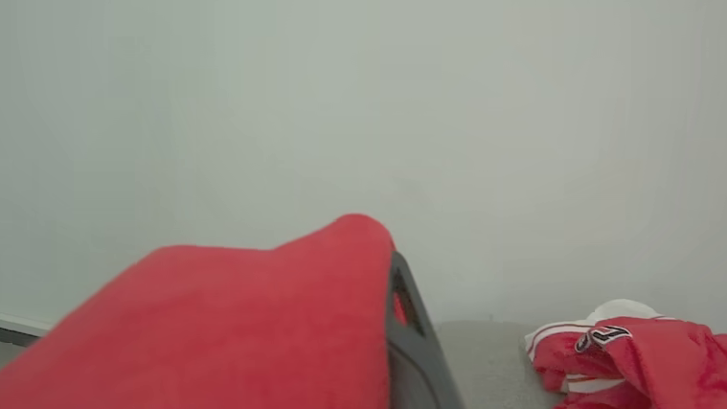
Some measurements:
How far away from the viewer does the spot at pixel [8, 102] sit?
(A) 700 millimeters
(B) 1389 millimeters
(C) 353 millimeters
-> A
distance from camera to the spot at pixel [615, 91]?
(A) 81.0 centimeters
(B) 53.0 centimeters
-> B
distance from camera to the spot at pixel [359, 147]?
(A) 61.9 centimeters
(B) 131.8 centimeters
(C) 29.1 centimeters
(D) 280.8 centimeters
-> A
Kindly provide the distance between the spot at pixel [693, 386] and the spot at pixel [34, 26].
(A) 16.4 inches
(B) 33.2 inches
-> B
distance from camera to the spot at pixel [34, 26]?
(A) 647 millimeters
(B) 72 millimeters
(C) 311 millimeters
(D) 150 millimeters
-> A
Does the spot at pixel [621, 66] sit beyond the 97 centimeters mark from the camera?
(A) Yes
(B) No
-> B
